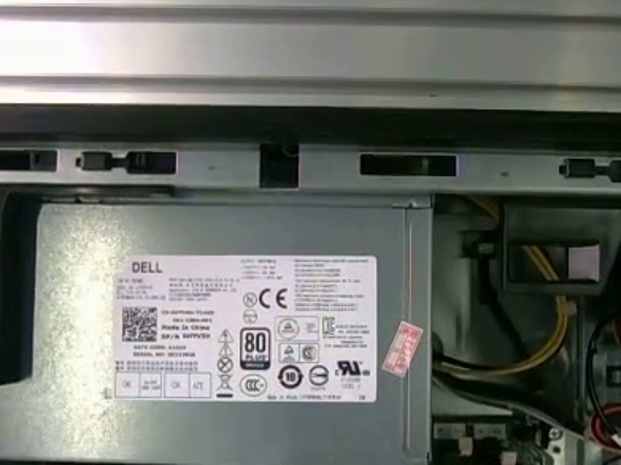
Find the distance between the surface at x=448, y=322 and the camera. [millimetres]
331 mm
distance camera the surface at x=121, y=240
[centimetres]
18.7 cm
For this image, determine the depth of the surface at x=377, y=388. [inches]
7.1 in
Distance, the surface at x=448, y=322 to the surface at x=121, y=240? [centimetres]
19.9 cm
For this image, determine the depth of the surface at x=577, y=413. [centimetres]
32.0 cm
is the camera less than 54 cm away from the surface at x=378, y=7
Yes
